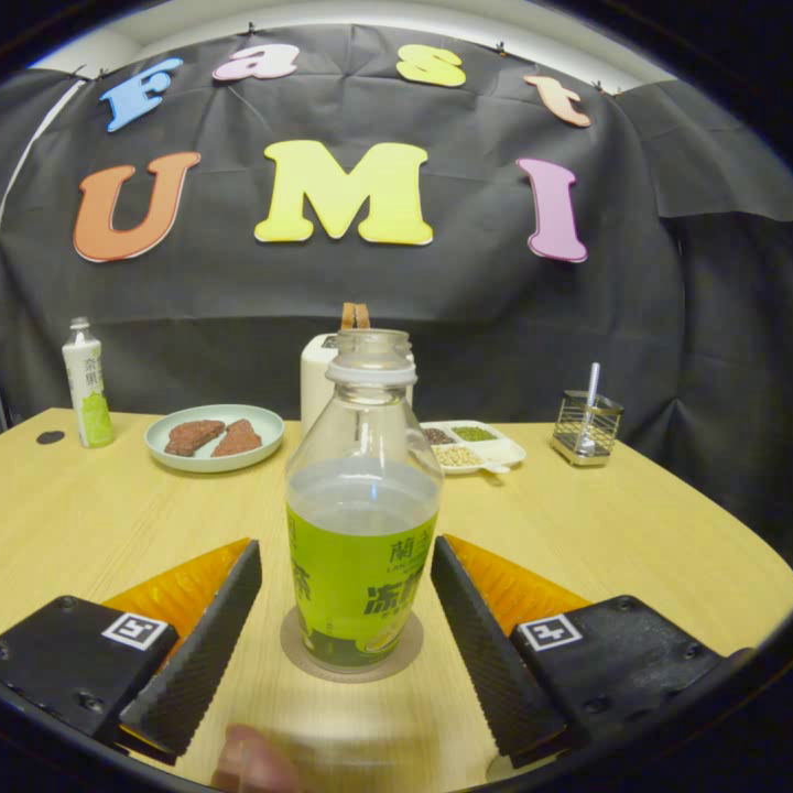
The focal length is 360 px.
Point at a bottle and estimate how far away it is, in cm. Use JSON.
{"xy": [365, 475], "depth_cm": 11.5}
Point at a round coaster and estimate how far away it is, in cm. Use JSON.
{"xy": [291, 634], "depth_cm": 17.6}
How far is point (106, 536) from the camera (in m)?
0.24
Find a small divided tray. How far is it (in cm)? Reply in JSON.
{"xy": [501, 453], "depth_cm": 45.2}
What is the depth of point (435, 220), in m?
0.57
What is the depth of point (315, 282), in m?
0.60
